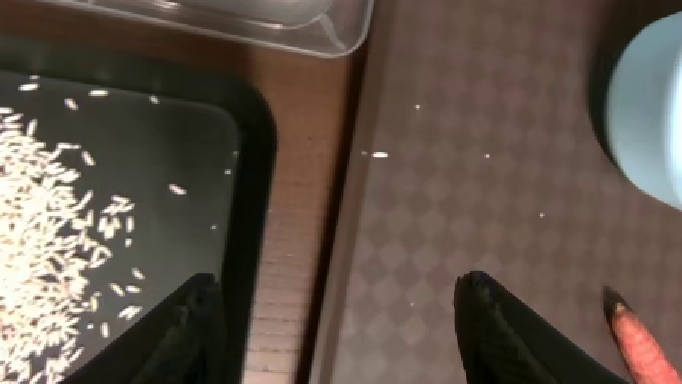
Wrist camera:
the brown tray at (500, 195) along-axis offset from the gripper tips ... 5.7 inches.
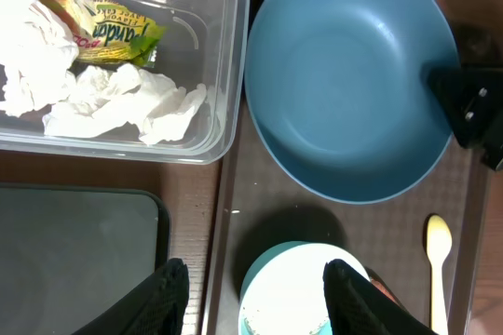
the brown tray at (272, 213) along-axis offset from the gripper tips ... 6.5 inches.
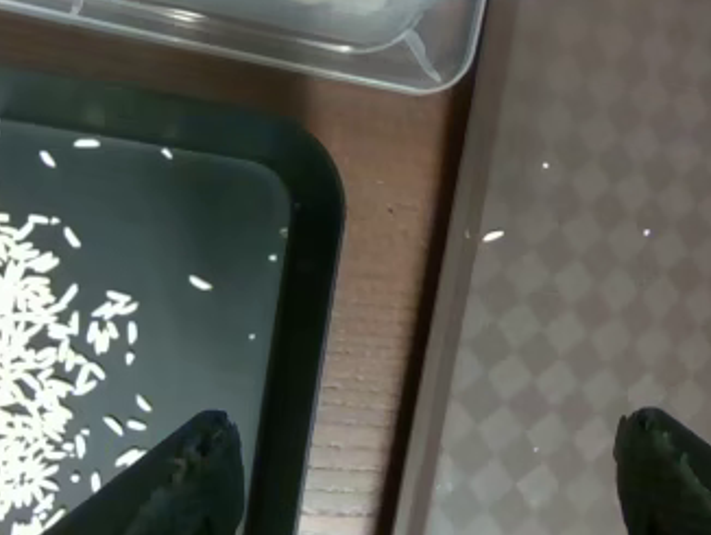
the shallow black rectangular tray at (223, 212) along-axis offset from the gripper tips ... 4.8 inches.
